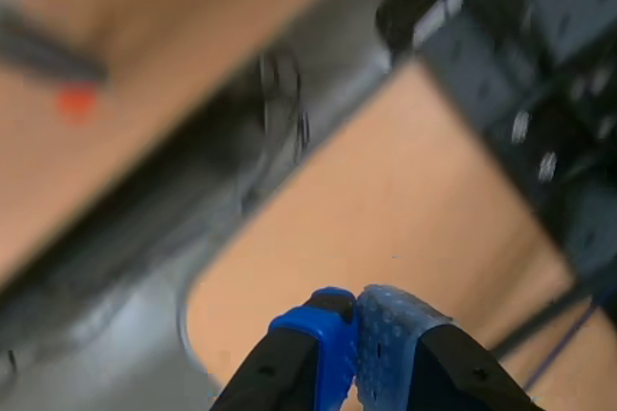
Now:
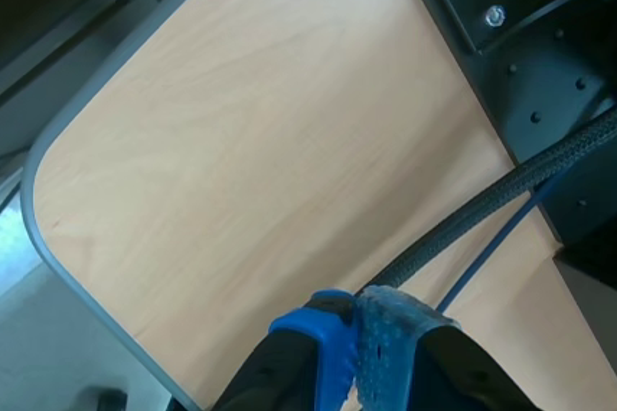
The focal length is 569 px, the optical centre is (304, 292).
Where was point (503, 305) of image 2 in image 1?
[575, 396]
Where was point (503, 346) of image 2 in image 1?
out of view
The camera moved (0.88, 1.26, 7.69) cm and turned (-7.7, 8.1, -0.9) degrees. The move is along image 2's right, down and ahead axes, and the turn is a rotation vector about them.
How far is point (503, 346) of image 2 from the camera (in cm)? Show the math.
In image 1: out of view, so can't triangulate
Depth: about 36.3 cm
